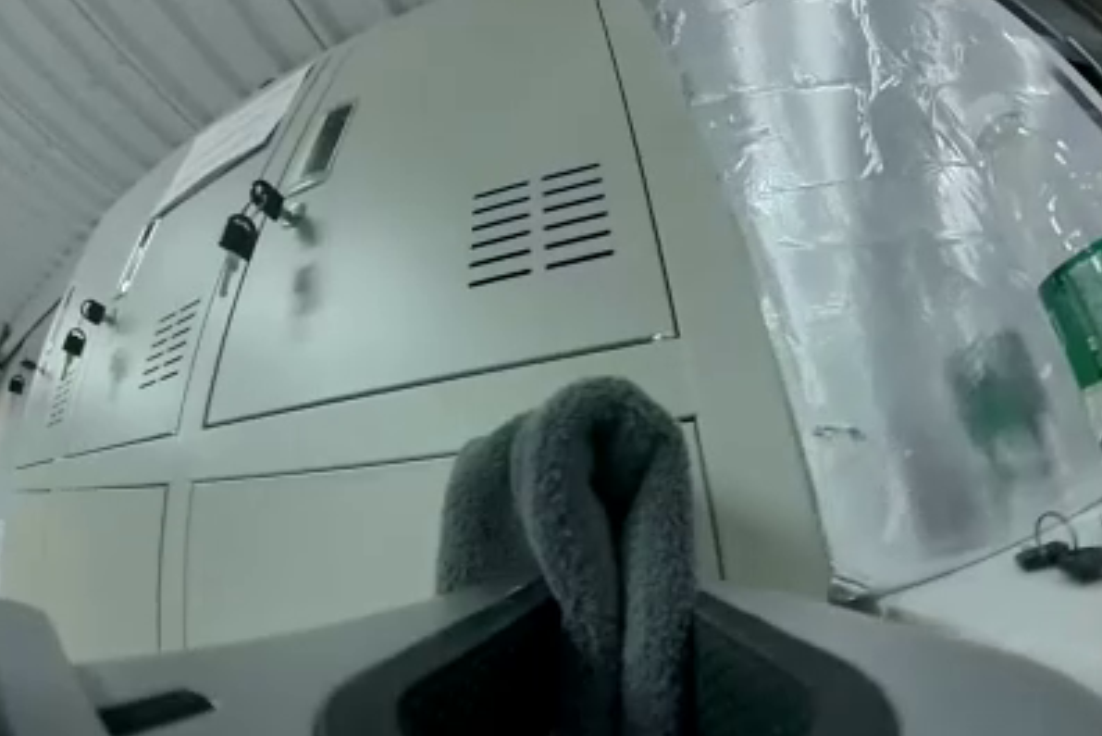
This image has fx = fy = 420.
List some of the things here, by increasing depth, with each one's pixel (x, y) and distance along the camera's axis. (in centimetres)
1. gray metal locker: [301, 551], 14.8 cm
2. black padlock: [240, 234], 18.7 cm

